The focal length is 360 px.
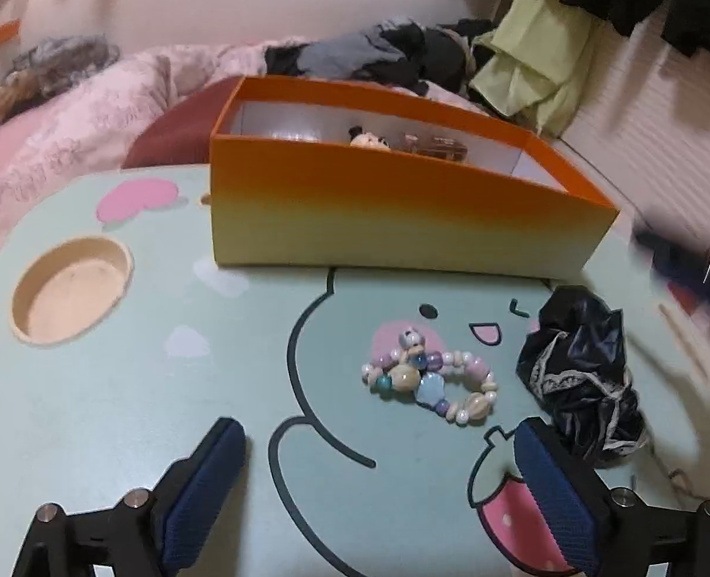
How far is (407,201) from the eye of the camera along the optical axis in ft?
0.52

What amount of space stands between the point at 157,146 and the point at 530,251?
27.8 cm

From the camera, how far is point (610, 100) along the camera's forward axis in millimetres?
672

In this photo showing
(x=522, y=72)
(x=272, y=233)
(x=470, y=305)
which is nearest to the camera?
(x=272, y=233)

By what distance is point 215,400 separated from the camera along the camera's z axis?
12.3 centimetres

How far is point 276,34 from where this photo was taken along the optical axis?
3.268 ft

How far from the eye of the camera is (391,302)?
17.8 cm

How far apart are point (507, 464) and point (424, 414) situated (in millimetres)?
41

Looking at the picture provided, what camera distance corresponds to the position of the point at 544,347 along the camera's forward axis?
146 millimetres

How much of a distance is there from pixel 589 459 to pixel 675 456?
97 millimetres

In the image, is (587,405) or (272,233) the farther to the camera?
(272,233)

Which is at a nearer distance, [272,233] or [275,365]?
[275,365]

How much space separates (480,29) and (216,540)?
135.3 centimetres

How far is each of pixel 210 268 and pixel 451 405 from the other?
129 mm

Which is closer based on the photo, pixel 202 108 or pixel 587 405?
pixel 587 405

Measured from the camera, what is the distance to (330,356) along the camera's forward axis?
0.487 feet

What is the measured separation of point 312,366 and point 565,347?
108mm

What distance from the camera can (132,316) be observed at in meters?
0.14

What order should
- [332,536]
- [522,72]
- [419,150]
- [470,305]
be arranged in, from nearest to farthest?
[332,536], [470,305], [419,150], [522,72]

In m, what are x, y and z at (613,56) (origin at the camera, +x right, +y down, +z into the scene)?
(0.655, -0.641, 0.622)

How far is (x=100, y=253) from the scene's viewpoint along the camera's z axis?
6.60 inches

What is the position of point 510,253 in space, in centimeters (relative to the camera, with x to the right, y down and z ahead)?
(9.1, -2.2, 19.9)

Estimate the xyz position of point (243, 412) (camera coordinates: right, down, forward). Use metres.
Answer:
(-0.041, 0.044, 0.123)
